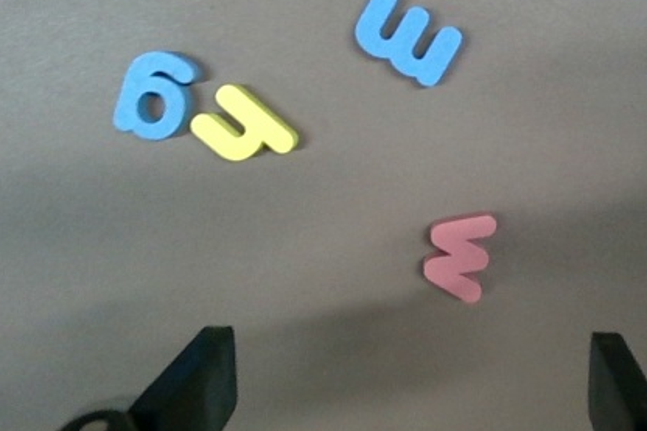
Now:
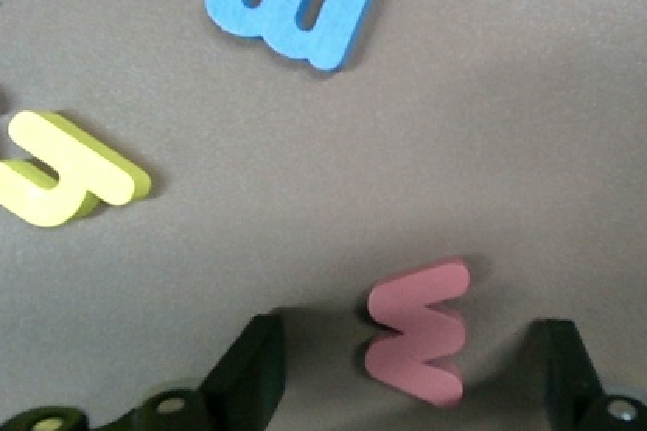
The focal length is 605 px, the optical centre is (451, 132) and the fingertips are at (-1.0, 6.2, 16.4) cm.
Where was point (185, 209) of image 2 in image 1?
[320, 158]
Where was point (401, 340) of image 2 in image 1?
[447, 259]
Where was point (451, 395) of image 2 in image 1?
[474, 296]
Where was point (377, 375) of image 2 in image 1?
[429, 278]
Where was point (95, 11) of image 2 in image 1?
[277, 22]
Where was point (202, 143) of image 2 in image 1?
[336, 118]
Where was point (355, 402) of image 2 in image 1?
[412, 291]
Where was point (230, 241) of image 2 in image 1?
[346, 181]
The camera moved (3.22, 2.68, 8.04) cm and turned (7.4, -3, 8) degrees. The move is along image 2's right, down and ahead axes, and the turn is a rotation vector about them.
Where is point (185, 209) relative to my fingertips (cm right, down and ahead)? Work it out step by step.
In image 1: (320, 158)
Lens distortion: small
Without the rotation = (320, 158) rotated by (-7.4, 3, -8) degrees = (361, 252)
Shift in x = 361 - 185 = 176 px
Pixels from centre = 361 - 451 = -90 px
Depth = (focal length * move right - pixels from centre * move ahead) / shift = (605 * 3.22 - (-90) * 8.04) / 176 = (1948.1 - (-723.6)) / 176 = 2671.7 / 176 = 15.2 cm
Right of the camera = (x - centre x) * depth / focal length = (185 - 451) * 15.2 / 605 = -6.7 cm
Down from the camera = (y - centre y) * depth / focal length = (209 - 132) * 15.2 / 605 = 1.9 cm
From the fingertips = (right, down, depth) - fingertips = (-6.7, 1.9, 15.2) - (-1.0, 6.2, 16.4) = (-5.7, -4.3, -1.2) cm
If I closed now, would that point be between the fingertips? no
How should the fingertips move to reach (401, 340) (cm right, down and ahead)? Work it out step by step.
In image 1: (447, 259)
Lens distortion: small
Without the rotation = (447, 259) rotated by (-7.4, 3, -8) degrees = (503, 340)
Shift in x = 503 - 401 = 102 px
Pixels from centre = 503 - 451 = 52 px
Depth = (focal length * move right - pixels from centre * move ahead) / shift = (605 * 3.22 - 52 * 8.04) / 102 = (1948.1 - 418.08) / 102 = 1530.02 / 102 = 15.0 cm
Right of the camera = (x - centre x) * depth / focal length = (401 - 451) * 15.0 / 605 = -1.2 cm
Down from the camera = (y - centre y) * depth / focal length = (340 - 132) * 15.0 / 605 = 5.2 cm
From the fingertips = (right, down, depth) - fingertips = (-1.2, 5.2, 15.0) - (-1.0, 6.2, 16.4) = (-0.2, -1.0, -1.4) cm
If I closed now, would that point be between the fingertips? maybe
